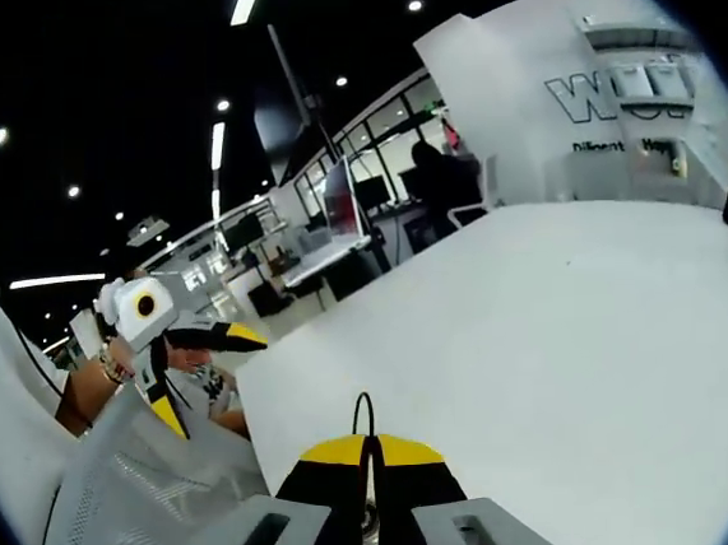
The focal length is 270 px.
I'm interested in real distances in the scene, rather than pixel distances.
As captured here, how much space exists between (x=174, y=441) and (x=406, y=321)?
0.406 meters

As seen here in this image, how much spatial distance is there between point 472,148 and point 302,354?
2260mm

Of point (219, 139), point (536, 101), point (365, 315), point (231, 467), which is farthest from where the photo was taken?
point (219, 139)

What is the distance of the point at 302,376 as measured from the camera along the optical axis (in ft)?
1.373

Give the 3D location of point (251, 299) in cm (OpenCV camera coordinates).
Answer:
(-155.2, 35.4, 349.4)

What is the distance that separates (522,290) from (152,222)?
16.461 ft

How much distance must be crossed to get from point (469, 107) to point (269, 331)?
3.146 meters

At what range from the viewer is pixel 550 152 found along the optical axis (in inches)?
60.75

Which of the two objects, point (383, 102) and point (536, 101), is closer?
point (536, 101)

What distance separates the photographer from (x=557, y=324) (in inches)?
11.03

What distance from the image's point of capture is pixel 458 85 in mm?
1903

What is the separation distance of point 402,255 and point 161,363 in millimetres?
2036

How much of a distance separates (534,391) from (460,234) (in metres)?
0.693

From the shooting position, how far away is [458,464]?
0.583 ft

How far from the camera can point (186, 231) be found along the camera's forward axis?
4525 mm

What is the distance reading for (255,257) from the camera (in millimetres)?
3715

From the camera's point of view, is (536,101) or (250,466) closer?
(250,466)

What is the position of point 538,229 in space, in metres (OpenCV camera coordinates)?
(0.465, -0.126, 0.611)

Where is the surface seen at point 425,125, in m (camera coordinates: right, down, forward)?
(0.803, -2.022, 3.218)

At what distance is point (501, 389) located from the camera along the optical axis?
0.772 ft

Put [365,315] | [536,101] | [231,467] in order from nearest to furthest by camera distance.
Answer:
[231,467]
[365,315]
[536,101]

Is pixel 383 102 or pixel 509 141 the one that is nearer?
pixel 509 141

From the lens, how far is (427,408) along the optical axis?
10.09 inches
